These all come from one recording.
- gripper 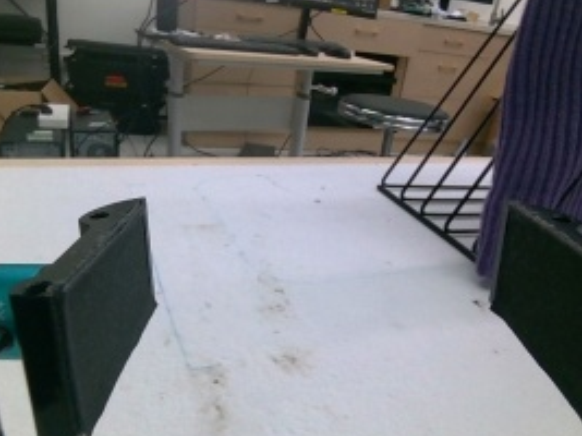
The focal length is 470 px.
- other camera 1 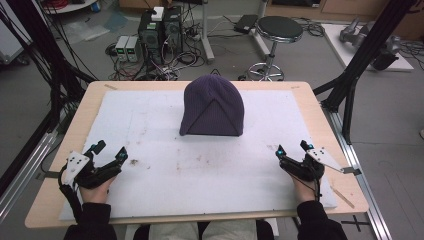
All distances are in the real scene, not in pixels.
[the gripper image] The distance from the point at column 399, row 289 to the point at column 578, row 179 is 0.127m.
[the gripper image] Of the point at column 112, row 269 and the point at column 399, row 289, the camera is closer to the point at column 112, row 269.
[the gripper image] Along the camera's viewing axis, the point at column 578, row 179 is 0.287m out.
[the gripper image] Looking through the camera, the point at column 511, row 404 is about 0.205m away.
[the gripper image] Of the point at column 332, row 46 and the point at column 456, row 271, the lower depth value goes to the point at column 456, row 271.
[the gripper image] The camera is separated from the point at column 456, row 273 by 0.306m.
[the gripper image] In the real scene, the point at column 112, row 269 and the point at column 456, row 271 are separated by 0.266m, point to point.
